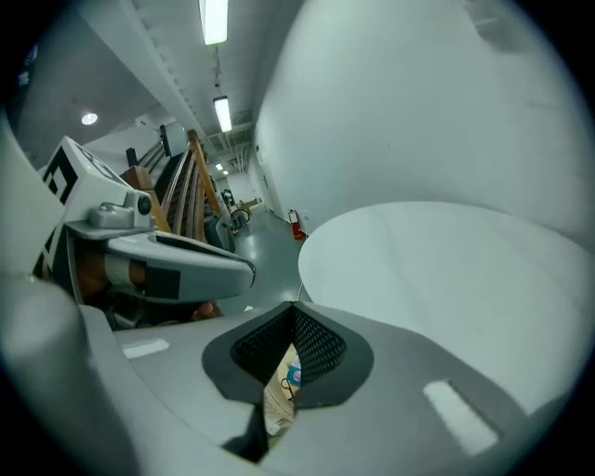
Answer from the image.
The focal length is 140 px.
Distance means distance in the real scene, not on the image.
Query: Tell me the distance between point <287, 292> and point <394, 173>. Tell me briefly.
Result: Around 1.34m, point to point.
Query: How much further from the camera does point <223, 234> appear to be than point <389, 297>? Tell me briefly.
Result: Just about 1.94m.
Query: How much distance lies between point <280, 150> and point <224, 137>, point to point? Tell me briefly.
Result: About 2.17m.
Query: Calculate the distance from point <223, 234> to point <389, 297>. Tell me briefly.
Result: Best guess: 2.32m.
